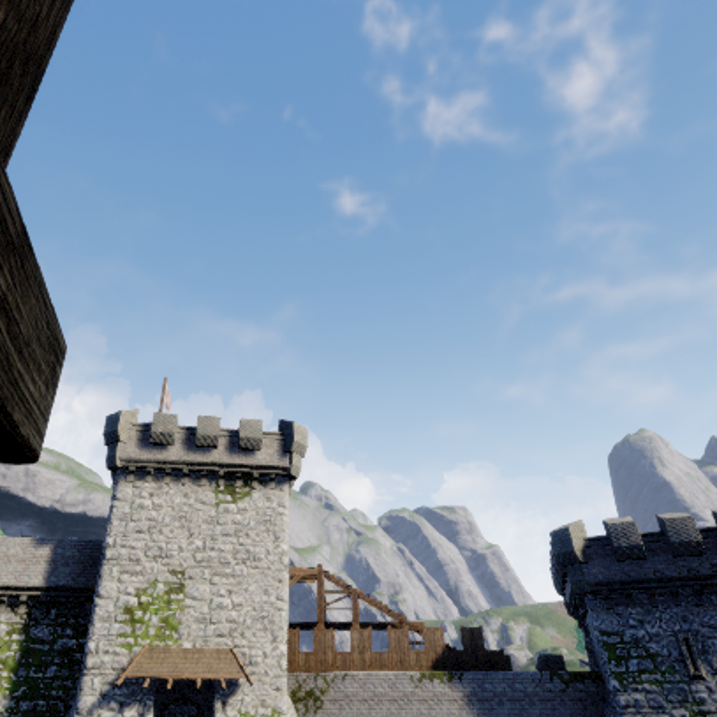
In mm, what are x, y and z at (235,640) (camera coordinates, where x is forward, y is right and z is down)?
(28053, -6397, 14191)

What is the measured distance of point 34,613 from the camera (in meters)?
28.6

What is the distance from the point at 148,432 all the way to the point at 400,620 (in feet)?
58.7

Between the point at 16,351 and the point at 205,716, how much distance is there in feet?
104

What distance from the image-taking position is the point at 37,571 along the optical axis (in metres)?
29.2

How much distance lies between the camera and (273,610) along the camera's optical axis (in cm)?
2926

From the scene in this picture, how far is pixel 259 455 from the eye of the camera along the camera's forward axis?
3281 centimetres

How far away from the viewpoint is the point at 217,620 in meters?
28.3

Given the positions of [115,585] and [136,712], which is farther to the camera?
[115,585]

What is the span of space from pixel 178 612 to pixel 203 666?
9.42 feet

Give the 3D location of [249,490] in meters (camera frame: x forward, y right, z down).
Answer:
(32.07, -6.51, 7.62)

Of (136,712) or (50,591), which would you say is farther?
(50,591)

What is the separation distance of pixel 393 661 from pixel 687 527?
16417 mm

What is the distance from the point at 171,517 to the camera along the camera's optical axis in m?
30.2

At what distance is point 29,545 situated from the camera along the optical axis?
97.4 ft

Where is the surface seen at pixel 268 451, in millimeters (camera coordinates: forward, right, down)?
(33085, -5555, 5546)

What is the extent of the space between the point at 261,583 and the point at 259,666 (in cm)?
384

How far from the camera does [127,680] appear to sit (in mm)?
25907

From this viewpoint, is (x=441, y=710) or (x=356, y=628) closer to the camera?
(x=441, y=710)

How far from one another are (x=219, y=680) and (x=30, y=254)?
3102 cm

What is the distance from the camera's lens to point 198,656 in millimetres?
27054
